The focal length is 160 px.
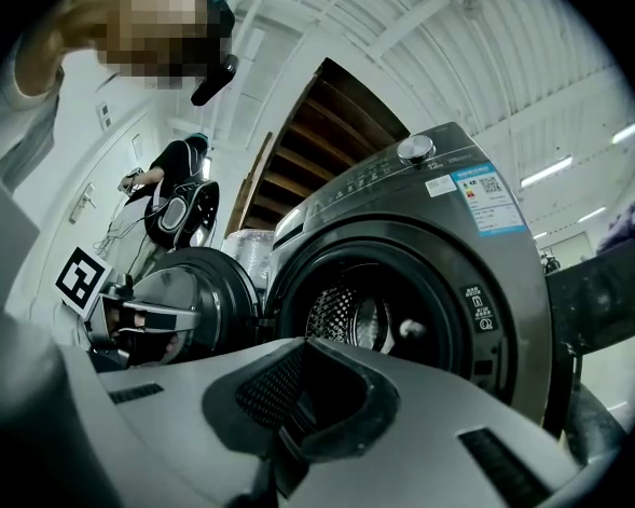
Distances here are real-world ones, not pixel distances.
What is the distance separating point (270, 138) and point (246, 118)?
1.158ft

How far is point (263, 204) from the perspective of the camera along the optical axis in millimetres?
1650

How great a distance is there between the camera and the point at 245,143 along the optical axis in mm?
1673

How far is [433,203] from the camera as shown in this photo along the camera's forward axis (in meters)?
0.196

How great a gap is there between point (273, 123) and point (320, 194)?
5.649 ft

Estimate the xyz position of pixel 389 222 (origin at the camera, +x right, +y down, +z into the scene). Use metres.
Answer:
(0.115, -0.050, 0.247)

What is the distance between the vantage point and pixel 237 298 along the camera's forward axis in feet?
1.330

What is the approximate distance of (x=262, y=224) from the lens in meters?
1.843

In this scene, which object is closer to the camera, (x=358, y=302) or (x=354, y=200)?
(x=354, y=200)

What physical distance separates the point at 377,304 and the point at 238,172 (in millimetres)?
2431

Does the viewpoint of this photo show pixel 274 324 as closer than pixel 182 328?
No

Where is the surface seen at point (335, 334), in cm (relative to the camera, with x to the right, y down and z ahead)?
(7.9, 33.7, 63.4)

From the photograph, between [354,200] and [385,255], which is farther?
[354,200]

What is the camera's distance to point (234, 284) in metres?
0.426

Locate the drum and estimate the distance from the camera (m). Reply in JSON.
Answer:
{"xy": [373, 314], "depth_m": 0.653}

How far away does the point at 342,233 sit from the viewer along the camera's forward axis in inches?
12.51

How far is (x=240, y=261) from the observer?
942 millimetres

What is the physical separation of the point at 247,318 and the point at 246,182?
83.13 inches
